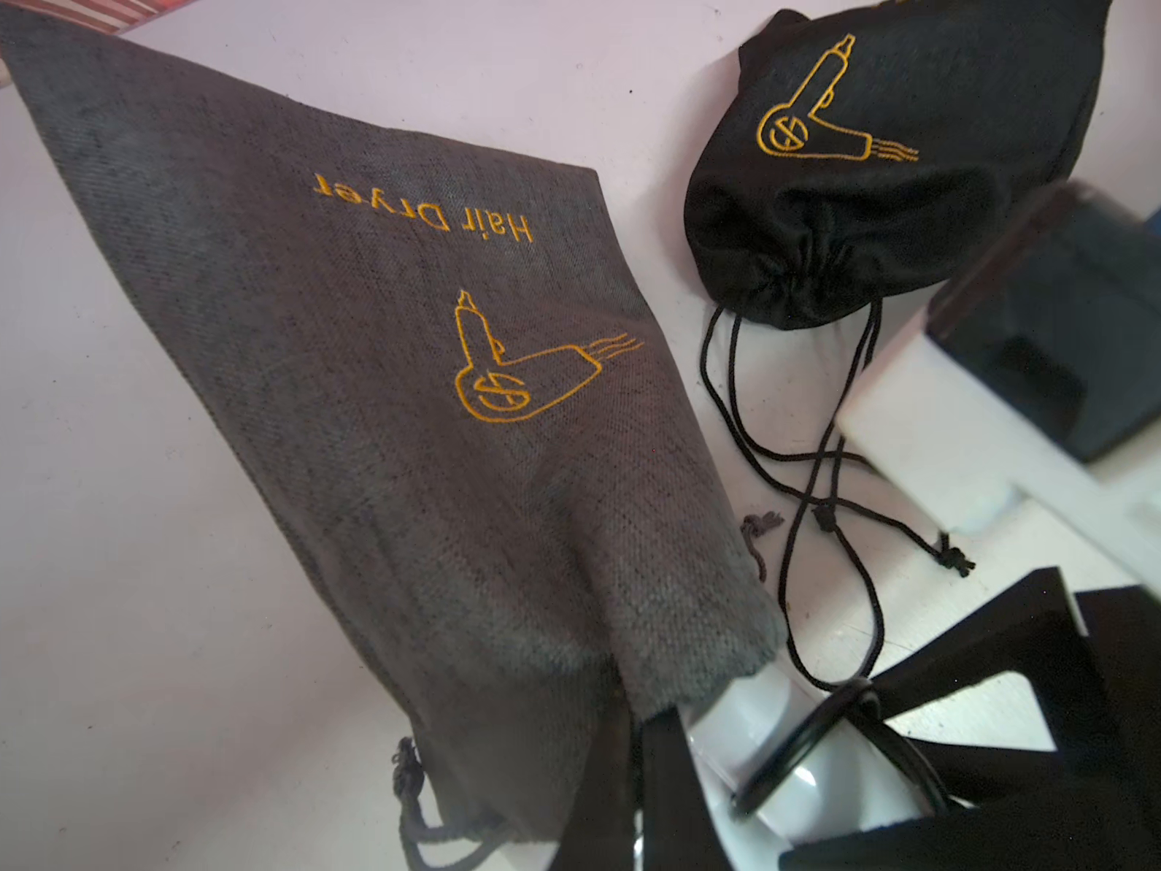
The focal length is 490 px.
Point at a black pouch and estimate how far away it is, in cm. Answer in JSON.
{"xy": [880, 174], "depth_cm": 20.9}
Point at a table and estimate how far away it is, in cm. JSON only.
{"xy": [82, 492], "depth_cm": 22.8}
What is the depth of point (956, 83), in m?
0.227
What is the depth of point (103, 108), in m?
0.131
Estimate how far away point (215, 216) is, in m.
0.135
